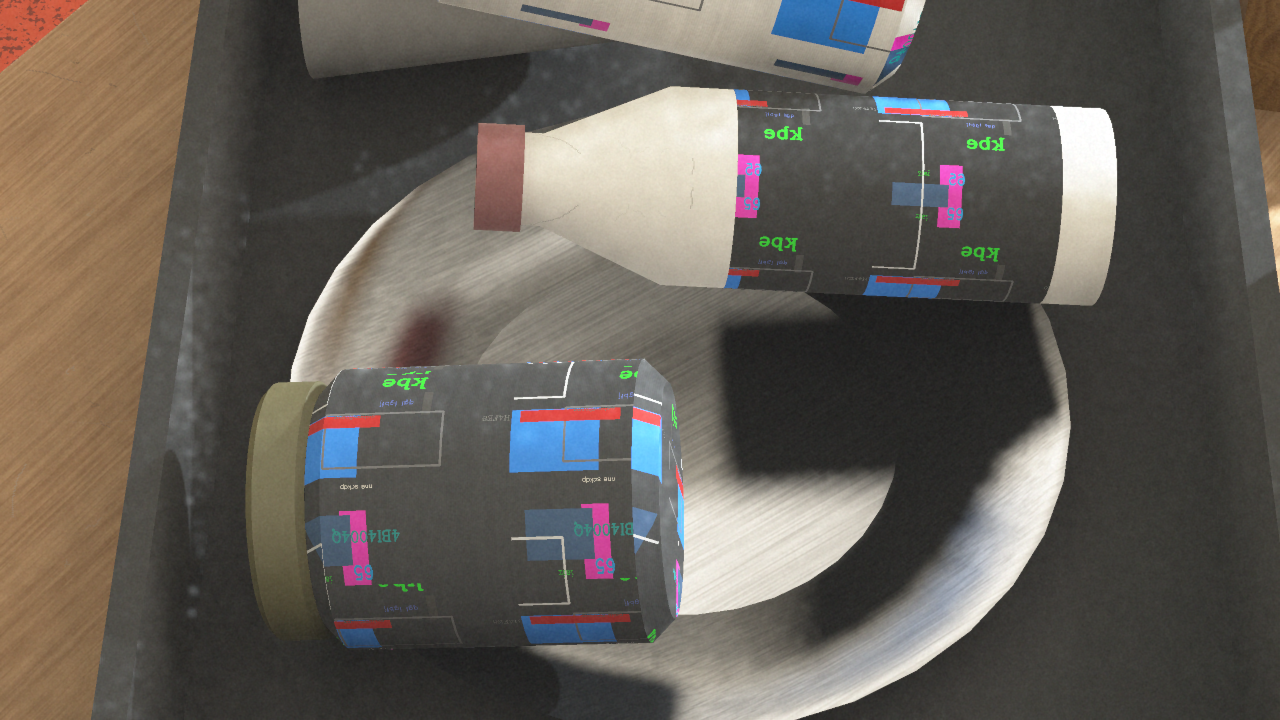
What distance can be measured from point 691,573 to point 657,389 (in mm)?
89

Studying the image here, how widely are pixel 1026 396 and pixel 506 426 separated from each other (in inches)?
6.95

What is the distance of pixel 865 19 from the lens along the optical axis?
84.7cm

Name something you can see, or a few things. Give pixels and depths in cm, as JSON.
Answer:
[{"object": "bottle", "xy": [821, 193], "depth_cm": 83.9}]

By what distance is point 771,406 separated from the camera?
88.2 cm

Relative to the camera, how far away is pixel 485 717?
824mm

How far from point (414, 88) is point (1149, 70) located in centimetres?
23.1

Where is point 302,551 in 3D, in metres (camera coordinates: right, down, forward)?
(-0.084, 0.048, 0.768)

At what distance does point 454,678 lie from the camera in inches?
32.73

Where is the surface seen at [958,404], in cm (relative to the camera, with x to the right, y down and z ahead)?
(9.1, 1.3, 87.4)

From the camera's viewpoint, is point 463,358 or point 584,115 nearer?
point 463,358

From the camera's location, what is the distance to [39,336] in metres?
0.909

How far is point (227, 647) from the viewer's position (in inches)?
32.99

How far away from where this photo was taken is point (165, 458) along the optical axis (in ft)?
2.593

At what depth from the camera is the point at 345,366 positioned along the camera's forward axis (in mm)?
877

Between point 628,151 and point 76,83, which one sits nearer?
point 628,151
